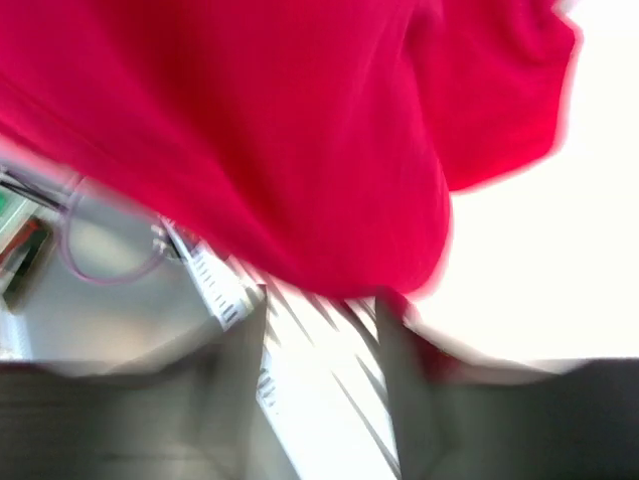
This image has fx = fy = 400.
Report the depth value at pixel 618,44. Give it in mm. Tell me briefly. From the lens, pixel 618,44 is about 341 millimeters away.
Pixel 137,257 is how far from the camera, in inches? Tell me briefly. The range from the camera to pixel 137,257 is 22.7 inches.
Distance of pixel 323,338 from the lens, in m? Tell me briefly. Pixel 323,338 has a depth from the camera of 0.398 meters.
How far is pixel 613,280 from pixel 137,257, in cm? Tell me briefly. The segment joining pixel 613,280 and pixel 137,257 has a length of 56.7 centimeters.
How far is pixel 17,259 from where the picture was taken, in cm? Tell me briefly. Relative to the camera, pixel 17,259 sits at a depth of 72.8 centimeters.
